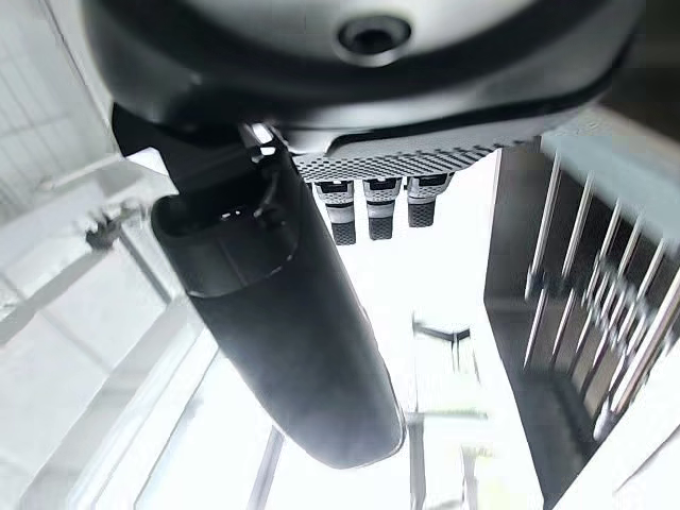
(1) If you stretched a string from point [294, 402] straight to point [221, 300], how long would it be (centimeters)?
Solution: approximately 3.4 centimetres
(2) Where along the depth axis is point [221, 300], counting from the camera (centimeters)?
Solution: approximately 6.0 centimetres
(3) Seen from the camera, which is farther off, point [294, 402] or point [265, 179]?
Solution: point [294, 402]
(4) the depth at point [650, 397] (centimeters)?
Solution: approximately 13.2 centimetres
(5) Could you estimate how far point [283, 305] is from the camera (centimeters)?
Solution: approximately 6.2 centimetres
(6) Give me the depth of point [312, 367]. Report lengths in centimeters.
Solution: approximately 7.2 centimetres
